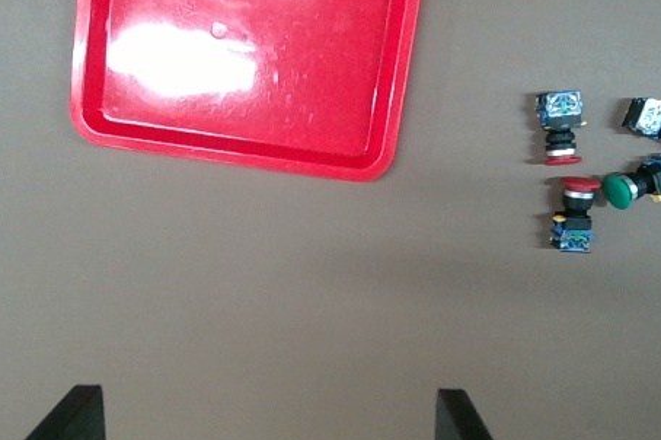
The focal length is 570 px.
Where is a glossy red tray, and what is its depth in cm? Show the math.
Pixel: (248, 16)
Edge pixels: (77, 1), (410, 53)
Apparent size = √((410 − 77)² + (53 − 1)²) = 337 px
Actual size ≈ 33.3 cm
Depth = focal length × actual size ÷ apparent size = 570 × 33.3 ÷ 337 = 56.3 cm
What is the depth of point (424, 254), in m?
0.631
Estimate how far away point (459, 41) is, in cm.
59.1
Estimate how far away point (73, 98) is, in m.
0.570
